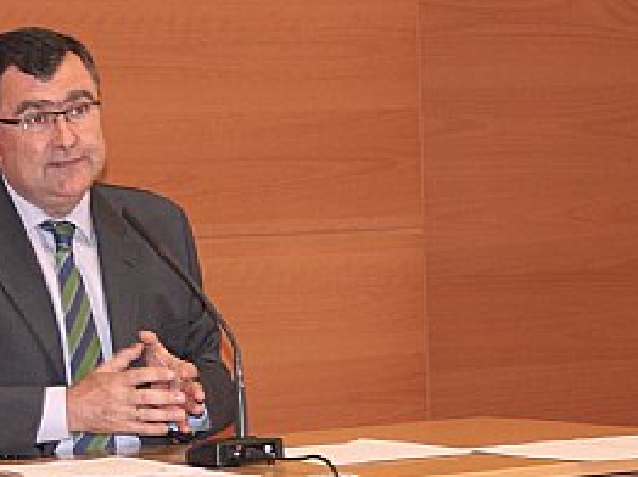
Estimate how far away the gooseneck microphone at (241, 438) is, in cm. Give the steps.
Edge pixels: (127, 207), (197, 466)
Real span across the view ≈ 38.5 cm
Span in pixels = √((197 - 127)² + (466 - 207)²) = 268 px
Focal length ≈ 2690 px
Distance = focal length × real span / span in pixels = 2690 × 38.5 / 268 = 386.4 cm
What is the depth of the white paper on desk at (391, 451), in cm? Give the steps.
Edge pixels: (305, 460), (471, 447)
Real span across the view ≈ 24.9 cm
Span in pixels = √((471 - 305)² + (460 - 447)²) = 167 px
Distance = focal length × real span / span in pixels = 2690 × 24.9 / 167 = 401.1 cm
